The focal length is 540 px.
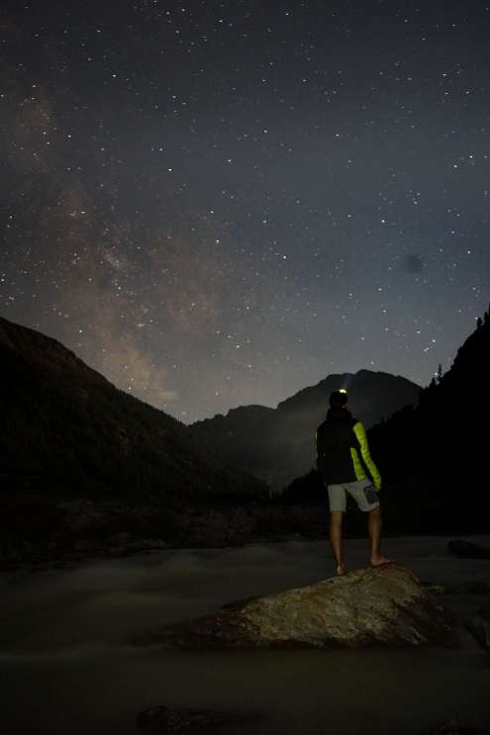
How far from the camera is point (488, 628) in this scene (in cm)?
501

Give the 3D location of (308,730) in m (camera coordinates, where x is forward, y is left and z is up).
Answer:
(3.31, -0.39, -2.24)

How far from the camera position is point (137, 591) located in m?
7.93

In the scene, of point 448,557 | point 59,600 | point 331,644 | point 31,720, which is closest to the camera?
point 31,720

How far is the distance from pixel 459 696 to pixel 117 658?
9.59 ft

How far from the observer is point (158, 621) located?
6238mm

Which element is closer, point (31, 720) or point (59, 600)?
point (31, 720)

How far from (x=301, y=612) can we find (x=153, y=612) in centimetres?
226

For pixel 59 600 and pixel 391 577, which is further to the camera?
pixel 59 600

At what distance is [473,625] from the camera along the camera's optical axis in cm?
536

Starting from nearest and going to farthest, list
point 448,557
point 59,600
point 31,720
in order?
1. point 31,720
2. point 59,600
3. point 448,557

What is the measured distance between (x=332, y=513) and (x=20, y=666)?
3.89m

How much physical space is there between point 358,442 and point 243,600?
2407 mm

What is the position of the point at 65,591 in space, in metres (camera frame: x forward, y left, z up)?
(8.07, 2.70, -3.37)

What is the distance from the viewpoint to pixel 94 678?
4.42 metres

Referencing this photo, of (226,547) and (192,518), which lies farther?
(192,518)

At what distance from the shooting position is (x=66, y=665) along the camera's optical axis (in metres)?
4.81

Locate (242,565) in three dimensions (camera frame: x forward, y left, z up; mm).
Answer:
(10398, 58, -3838)

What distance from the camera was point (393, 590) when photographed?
18.5 feet

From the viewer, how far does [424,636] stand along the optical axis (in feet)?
16.6

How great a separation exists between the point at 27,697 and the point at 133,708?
91 centimetres

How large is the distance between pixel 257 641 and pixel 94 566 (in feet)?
19.6

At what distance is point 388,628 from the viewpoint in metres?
5.10
